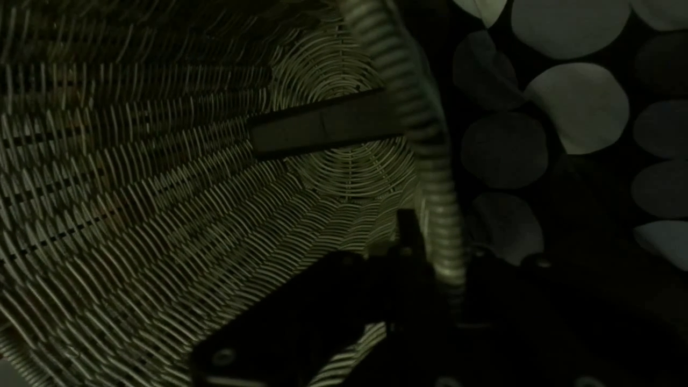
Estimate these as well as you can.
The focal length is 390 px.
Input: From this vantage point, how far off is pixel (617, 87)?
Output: about 32.5 centimetres
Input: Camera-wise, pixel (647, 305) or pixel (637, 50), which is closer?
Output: pixel (647, 305)
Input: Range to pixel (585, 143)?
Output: about 35.1 centimetres
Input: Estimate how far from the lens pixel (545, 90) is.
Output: about 35.5 centimetres
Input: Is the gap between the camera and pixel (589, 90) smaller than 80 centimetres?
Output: yes
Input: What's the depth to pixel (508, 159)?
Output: about 38.6 centimetres
